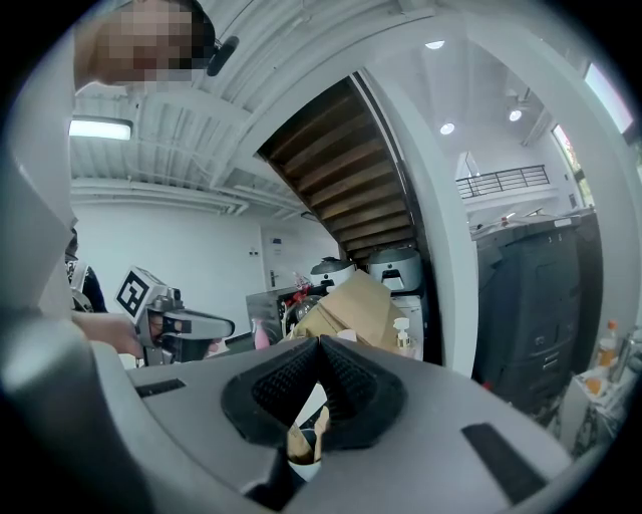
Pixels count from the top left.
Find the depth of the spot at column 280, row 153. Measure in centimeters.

~150.6 cm

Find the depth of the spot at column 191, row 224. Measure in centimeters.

~190.9 cm

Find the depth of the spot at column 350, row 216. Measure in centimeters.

~222.3 cm

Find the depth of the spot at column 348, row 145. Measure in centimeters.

~136.1 cm

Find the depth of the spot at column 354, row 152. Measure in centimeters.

~141.3 cm

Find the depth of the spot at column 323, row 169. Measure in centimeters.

~164.5 cm

